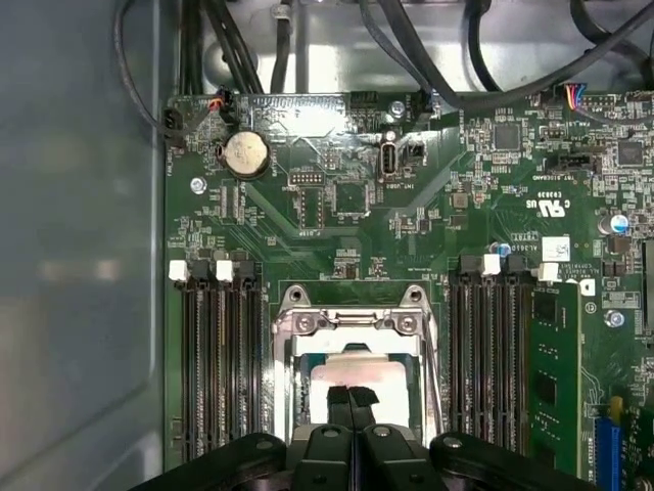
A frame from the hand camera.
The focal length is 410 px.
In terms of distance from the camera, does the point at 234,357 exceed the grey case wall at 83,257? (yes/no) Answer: yes
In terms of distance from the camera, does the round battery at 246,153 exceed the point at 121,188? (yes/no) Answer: yes
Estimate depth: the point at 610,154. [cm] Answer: 18.9
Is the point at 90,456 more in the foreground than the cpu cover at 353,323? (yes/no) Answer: yes
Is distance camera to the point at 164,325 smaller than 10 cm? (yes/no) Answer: no
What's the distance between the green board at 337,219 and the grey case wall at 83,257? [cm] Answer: 10.5
